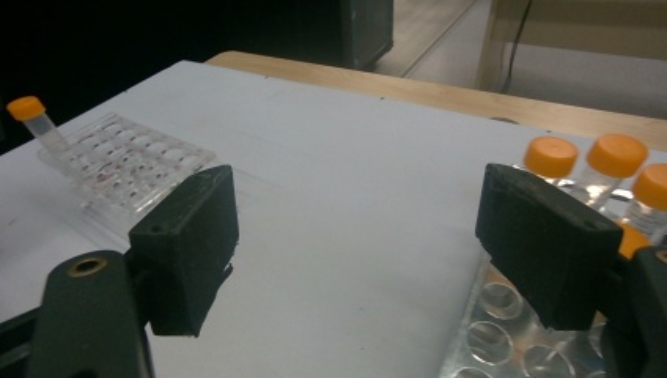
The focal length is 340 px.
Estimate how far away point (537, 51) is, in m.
2.053
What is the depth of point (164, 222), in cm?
7.0
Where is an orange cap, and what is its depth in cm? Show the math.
Position in the image: (617, 153)
Edges: (607, 174), (626, 136)
Size in the image = √((626 − 607)² + (174 − 136)²) = 42 px
Physical size ≈ 2.0 cm
Distance from the camera = focal length × physical size ÷ size in the image = 340 × 2.0 ÷ 42 = 16.2 cm
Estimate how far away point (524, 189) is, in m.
0.084
